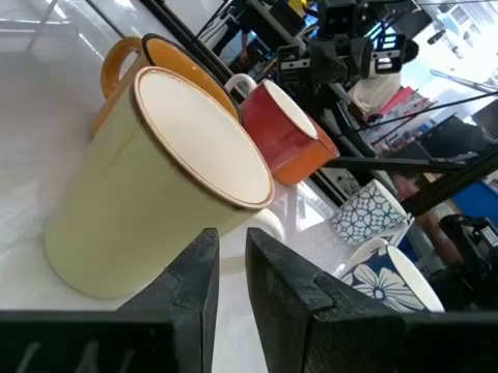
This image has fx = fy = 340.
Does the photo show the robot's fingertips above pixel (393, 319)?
Yep.
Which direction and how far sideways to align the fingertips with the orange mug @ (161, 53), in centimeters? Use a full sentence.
Relative to the jaws, the side-to-side position of the orange mug @ (161, 53) is 4.8cm left.
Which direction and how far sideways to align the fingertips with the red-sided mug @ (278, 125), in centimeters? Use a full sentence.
Relative to the jaws, the side-to-side position of the red-sided mug @ (278, 125) is 7.1cm right.
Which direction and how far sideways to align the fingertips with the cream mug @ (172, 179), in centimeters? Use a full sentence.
Relative to the jaws, the side-to-side position of the cream mug @ (172, 179) is 2.3cm left.
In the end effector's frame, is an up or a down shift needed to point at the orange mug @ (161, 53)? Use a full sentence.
To aim directly at the orange mug @ (161, 53), the end effector must shift, in its own frame, up.
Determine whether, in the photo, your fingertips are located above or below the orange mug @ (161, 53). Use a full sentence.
In the photo, the fingertips are below the orange mug @ (161, 53).
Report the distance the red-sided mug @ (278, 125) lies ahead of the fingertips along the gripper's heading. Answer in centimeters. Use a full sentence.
For the fingertips to be even with the red-sided mug @ (278, 125), the arm must advance 26.7cm.
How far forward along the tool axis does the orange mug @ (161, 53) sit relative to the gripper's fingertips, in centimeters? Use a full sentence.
The approach-axis offset between the TCP and the orange mug @ (161, 53) is 23.3cm.
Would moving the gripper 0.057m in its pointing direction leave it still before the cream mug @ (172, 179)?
nope
